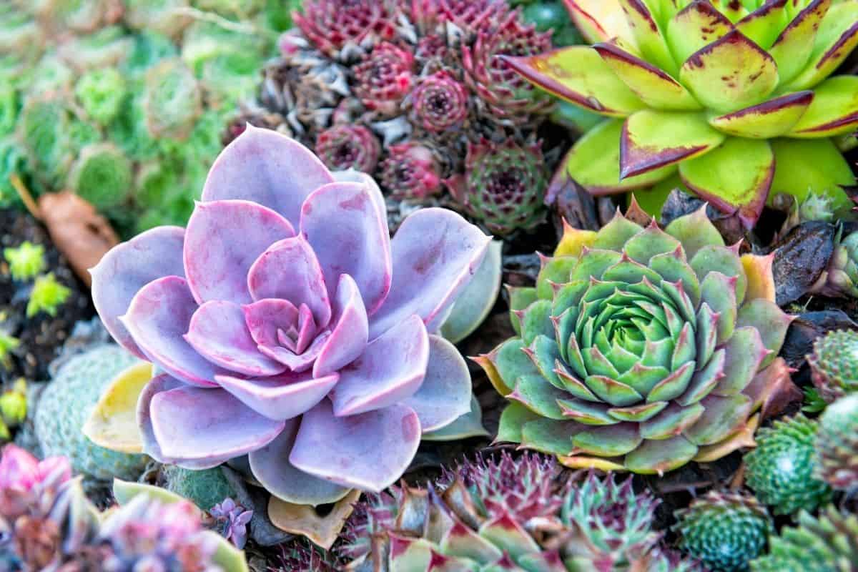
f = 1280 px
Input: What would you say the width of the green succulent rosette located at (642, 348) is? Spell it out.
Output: Nine centimetres.
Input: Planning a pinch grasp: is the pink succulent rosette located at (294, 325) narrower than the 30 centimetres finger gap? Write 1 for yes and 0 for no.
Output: 1
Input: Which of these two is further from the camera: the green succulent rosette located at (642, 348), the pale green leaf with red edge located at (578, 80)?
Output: The pale green leaf with red edge.
